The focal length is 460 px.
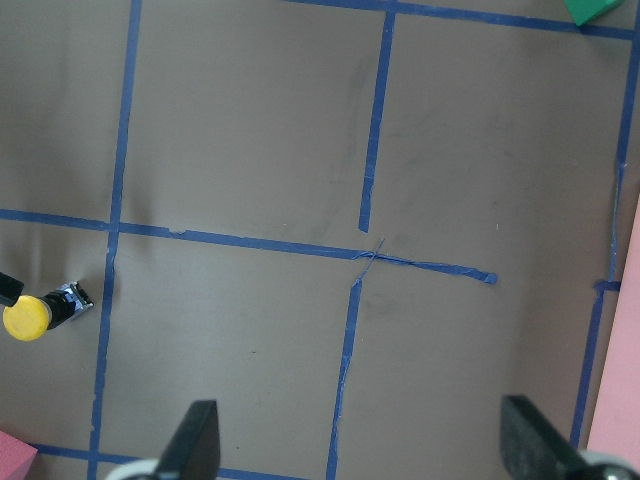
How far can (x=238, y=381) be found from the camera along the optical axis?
0.46 meters

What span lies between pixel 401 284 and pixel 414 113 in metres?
0.16

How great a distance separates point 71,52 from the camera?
0.44 meters

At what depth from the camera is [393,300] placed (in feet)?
1.49

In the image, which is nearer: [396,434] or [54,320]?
[54,320]

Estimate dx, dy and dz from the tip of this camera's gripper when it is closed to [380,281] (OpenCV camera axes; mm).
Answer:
(45, -19, 291)

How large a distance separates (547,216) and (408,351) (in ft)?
0.61

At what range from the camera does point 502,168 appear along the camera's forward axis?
0.44 metres

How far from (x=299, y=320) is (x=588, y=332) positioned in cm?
28.2

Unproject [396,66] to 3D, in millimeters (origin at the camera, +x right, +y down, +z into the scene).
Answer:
(71, -165, 437)

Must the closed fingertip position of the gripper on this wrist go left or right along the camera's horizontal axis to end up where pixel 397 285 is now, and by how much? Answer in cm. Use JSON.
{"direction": "right", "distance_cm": 6.2}

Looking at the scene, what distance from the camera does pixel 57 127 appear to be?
1.467ft

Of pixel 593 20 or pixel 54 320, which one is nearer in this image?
pixel 54 320

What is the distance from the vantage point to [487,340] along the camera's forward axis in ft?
1.49

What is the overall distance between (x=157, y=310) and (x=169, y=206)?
103 mm

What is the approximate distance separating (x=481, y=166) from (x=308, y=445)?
0.32 meters

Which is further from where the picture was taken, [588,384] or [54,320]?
[588,384]

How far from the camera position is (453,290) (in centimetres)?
45.1

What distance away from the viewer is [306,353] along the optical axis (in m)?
0.46

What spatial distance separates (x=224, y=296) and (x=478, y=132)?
291 mm

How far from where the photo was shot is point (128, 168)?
449 millimetres

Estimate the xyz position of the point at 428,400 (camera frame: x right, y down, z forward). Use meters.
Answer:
(0.106, 0.157, 0.459)

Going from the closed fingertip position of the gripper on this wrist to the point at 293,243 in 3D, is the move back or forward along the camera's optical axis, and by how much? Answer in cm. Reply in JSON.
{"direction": "forward", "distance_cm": 29.0}

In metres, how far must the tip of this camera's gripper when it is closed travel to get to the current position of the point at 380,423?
0.33

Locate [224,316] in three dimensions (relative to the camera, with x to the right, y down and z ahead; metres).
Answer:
(-0.095, 0.074, 0.457)
